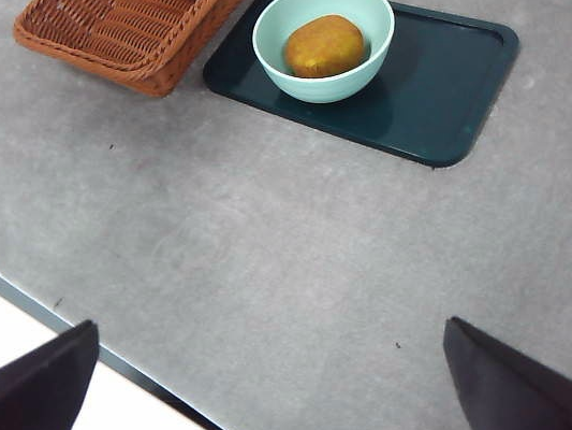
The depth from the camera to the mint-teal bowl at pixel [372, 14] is 43 cm.
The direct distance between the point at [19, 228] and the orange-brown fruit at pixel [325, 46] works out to 32 cm.
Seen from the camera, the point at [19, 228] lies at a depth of 44 cm.
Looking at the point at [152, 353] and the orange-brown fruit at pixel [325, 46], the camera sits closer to the point at [152, 353].
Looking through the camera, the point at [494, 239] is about 37 cm away.
